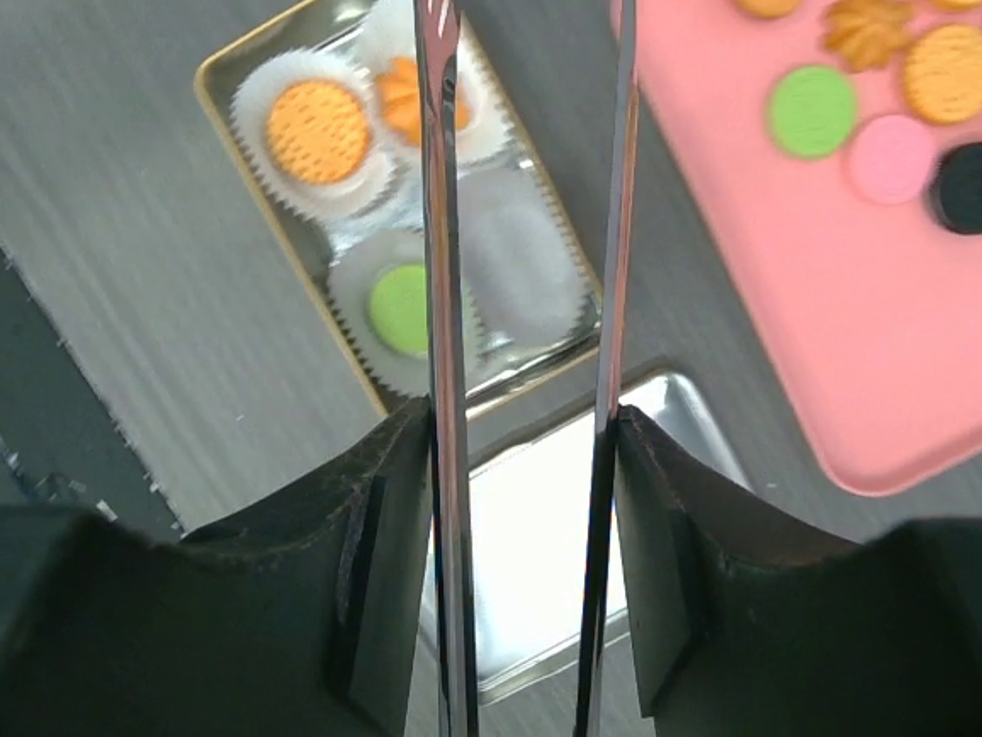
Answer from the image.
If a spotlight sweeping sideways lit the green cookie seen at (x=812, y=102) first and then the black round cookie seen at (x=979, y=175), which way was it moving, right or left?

Right.

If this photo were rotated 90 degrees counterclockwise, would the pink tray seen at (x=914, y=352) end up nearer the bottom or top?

Top.

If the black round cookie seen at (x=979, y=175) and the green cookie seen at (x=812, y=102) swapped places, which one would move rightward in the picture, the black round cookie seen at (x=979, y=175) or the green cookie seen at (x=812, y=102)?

The green cookie.

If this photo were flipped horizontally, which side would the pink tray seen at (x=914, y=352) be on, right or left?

Left.

